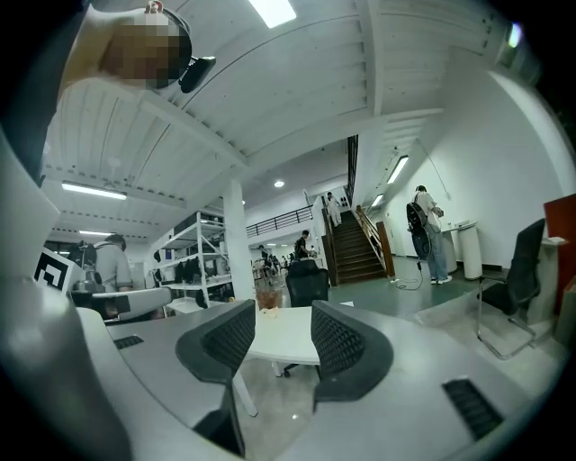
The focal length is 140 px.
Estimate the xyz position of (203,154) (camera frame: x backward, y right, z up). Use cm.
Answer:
(-164.2, -120.2, 115.8)

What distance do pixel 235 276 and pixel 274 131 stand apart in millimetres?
2056

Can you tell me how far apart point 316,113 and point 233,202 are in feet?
5.483

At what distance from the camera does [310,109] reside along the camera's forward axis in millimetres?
1300

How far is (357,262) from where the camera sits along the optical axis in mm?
3300

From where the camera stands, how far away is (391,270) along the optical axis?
2507 mm

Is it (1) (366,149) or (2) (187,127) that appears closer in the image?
(2) (187,127)

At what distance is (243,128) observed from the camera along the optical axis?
55.92 inches

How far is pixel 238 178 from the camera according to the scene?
2.061 metres

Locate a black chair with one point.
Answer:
(521,286)

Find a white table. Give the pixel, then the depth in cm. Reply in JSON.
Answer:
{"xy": [286, 338], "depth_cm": 61.4}

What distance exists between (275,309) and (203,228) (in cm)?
157.5

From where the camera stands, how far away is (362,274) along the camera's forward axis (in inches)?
115.24

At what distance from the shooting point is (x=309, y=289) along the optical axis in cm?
140.0

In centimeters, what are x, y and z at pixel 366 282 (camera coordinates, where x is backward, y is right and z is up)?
(-263.4, 174.1, -105.0)

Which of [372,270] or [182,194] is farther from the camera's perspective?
[372,270]

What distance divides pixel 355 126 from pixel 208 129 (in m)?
1.813

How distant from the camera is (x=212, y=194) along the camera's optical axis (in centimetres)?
223.9

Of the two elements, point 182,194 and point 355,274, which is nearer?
point 182,194
